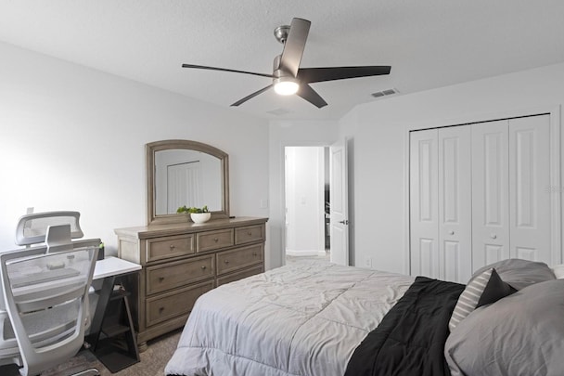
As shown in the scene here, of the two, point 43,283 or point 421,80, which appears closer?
point 43,283

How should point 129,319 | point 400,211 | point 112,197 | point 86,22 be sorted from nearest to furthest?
1. point 86,22
2. point 129,319
3. point 112,197
4. point 400,211

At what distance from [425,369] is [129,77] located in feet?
10.8

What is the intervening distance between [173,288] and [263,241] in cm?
133

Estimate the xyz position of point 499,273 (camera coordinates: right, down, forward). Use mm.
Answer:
(1281, 503, 1824)

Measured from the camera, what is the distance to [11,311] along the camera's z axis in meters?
1.64

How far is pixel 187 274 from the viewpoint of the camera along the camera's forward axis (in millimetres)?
2997

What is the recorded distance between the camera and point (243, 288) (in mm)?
2097

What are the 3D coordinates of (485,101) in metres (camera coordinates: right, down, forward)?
(2.11, -0.89, 3.22)

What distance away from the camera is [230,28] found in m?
2.15

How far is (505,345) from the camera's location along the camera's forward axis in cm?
108

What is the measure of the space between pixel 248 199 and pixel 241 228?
88cm

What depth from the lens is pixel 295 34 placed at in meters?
1.79

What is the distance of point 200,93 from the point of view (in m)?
3.55

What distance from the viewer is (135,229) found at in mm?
2849

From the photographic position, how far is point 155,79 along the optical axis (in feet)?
10.2

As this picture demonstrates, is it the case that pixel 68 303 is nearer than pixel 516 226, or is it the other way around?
pixel 68 303

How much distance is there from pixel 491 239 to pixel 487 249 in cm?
11

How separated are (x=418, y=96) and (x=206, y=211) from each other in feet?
9.23

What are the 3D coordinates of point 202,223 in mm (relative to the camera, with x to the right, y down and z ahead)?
(-879, 392, 3425)

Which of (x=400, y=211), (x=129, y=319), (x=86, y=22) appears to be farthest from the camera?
(x=400, y=211)

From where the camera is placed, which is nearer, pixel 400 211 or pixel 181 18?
pixel 181 18

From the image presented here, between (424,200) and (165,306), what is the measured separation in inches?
118
